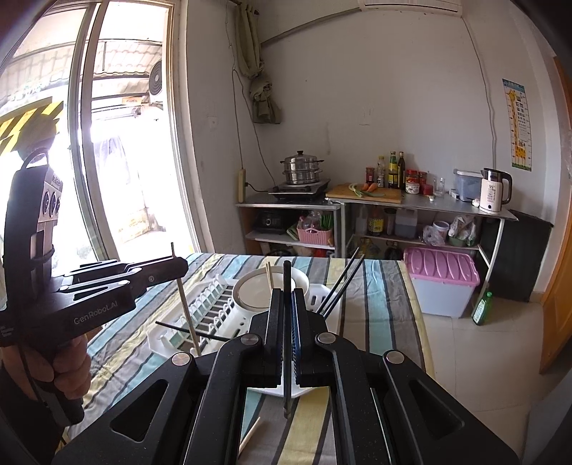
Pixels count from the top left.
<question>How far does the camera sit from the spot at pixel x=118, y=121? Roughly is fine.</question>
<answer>2.0m</answer>
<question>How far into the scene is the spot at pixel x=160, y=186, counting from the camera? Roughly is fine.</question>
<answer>2.8m</answer>
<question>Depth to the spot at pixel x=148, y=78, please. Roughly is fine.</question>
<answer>1.9m</answer>
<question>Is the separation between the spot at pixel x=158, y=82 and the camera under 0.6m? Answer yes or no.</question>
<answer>No</answer>
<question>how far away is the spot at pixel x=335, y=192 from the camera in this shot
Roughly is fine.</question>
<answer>1.3m</answer>
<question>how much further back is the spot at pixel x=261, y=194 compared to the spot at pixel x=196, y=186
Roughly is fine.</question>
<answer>0.4m</answer>
